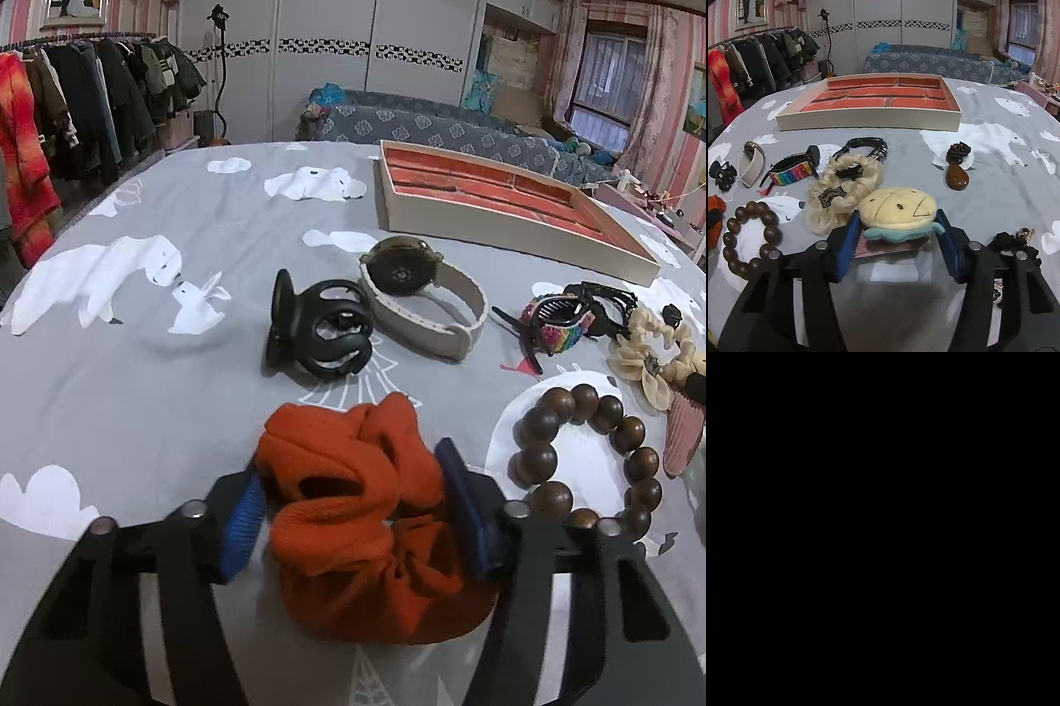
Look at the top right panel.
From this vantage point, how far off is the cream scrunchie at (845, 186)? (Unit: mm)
155
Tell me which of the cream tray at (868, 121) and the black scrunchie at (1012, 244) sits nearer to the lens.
black scrunchie
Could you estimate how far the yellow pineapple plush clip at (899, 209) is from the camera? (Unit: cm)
10.6
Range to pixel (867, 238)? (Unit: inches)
4.0
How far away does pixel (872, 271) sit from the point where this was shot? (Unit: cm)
11.5
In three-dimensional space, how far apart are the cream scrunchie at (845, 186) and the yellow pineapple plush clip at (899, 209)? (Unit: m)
0.069
